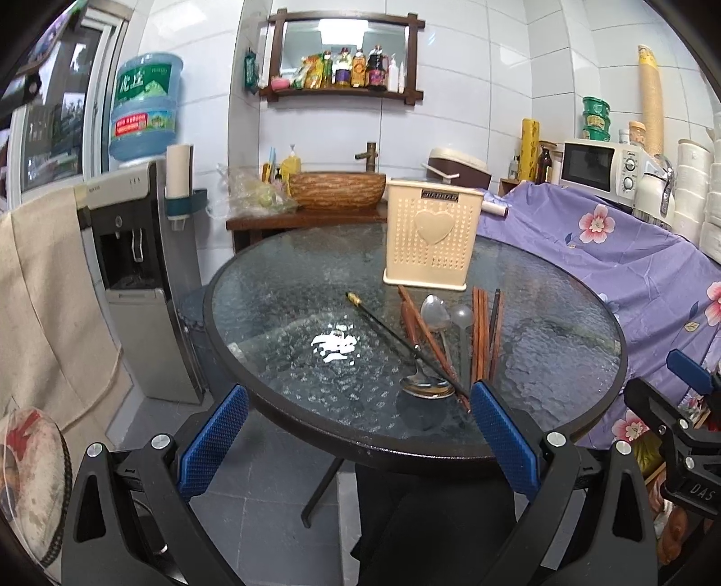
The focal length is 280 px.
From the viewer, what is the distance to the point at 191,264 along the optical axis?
91.8 cm

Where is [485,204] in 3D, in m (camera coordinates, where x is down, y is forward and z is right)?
(-0.357, 0.881, 0.453)

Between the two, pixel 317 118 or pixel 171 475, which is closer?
pixel 171 475

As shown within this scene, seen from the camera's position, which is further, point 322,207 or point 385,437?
point 322,207

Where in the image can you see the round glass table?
(280, 288)

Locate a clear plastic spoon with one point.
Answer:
(461, 315)

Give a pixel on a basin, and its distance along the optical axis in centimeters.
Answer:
(338, 189), 89.0 centimeters

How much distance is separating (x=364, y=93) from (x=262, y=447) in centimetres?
153.6

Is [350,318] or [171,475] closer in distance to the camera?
[171,475]

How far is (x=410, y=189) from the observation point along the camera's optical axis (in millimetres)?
357

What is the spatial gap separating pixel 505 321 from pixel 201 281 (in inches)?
43.57

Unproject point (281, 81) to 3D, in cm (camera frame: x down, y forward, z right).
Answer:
(-100.5, 91.6, -35.6)

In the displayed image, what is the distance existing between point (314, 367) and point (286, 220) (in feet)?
2.454

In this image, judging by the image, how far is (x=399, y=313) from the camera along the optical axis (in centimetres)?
35.7

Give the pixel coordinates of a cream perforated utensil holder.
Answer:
(430, 238)

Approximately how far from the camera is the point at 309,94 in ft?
3.376

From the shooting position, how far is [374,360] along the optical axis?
27.2 cm

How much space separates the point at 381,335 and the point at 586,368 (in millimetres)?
268

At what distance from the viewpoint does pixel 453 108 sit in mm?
1108

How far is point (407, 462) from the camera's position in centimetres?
17.5

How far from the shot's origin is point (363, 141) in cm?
117.9

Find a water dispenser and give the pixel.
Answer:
(134, 280)
